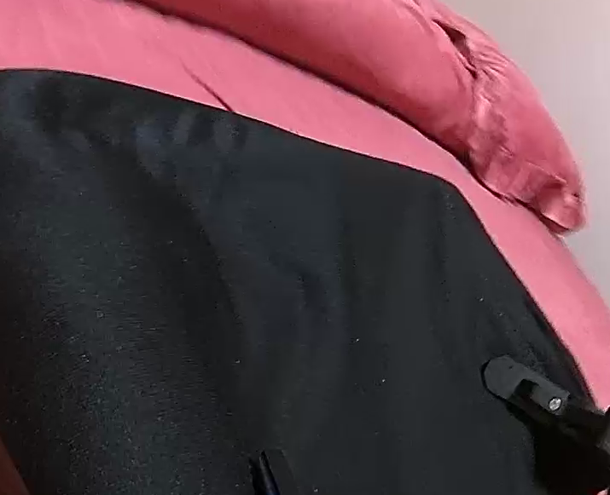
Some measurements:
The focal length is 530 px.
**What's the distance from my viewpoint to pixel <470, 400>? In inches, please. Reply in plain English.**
Relative to the camera, pixel <470, 400> sits at a depth of 8.2 inches.

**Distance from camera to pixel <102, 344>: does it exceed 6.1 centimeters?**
Yes.

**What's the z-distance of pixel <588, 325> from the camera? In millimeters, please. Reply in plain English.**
Pixel <588, 325> appears at a camera distance of 919 millimeters.

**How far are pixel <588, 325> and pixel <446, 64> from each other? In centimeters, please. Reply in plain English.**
Between pixel <588, 325> and pixel <446, 64>, the distance is 55.1 centimeters.

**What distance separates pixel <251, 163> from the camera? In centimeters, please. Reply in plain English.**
Pixel <251, 163> has a depth from the camera of 21.4 centimeters.

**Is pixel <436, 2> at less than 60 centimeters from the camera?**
No.

